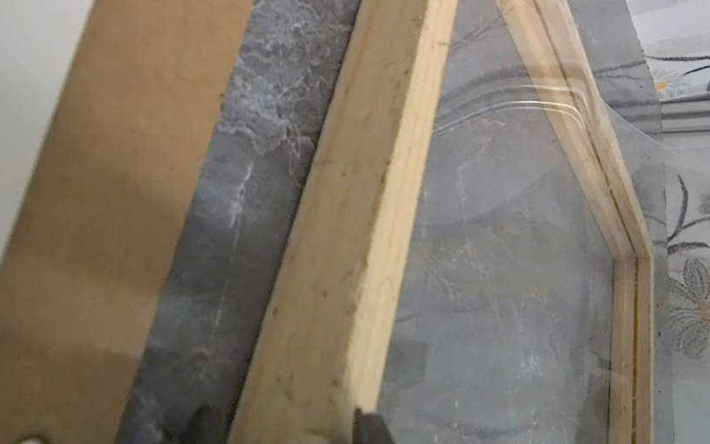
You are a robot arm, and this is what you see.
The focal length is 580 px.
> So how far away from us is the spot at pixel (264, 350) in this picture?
109 mm
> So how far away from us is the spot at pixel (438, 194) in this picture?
183 mm
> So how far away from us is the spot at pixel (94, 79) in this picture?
78 mm
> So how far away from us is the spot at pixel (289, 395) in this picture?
103 mm
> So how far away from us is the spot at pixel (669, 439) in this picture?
618 mm
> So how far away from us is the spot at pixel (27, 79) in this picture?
69 mm
